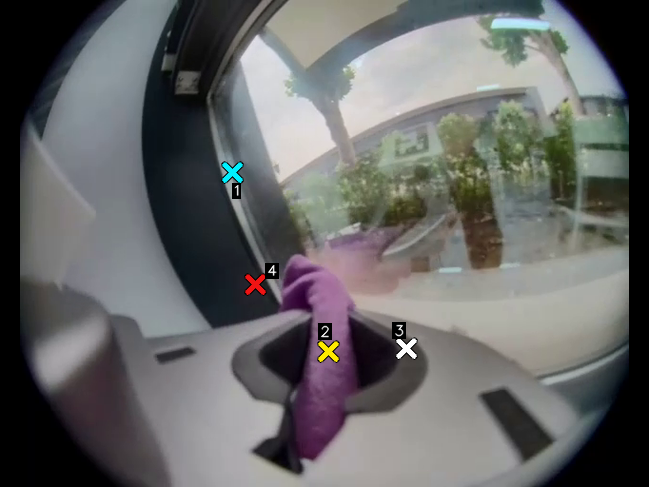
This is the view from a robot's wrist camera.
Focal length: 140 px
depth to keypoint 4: 9 in
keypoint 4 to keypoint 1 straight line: 8 in
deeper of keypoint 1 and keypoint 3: keypoint 1
